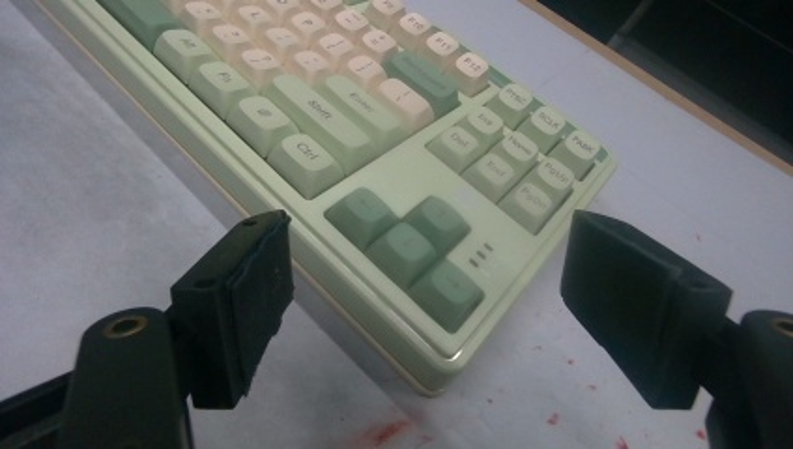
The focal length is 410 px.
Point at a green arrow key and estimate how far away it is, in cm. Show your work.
Position in the image: (406, 246)
Opposite edges: (383, 233), (424, 274)
Span in the image = √((424 − 383)² + (274 − 233)²) = 58 px
True span ≈ 1.9 cm
Distance = focal length × true span / span in the image = 410 × 1.9 / 58 = 13.4 cm
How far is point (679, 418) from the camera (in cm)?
15.9
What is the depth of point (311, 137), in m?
0.148
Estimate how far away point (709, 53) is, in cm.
124.7
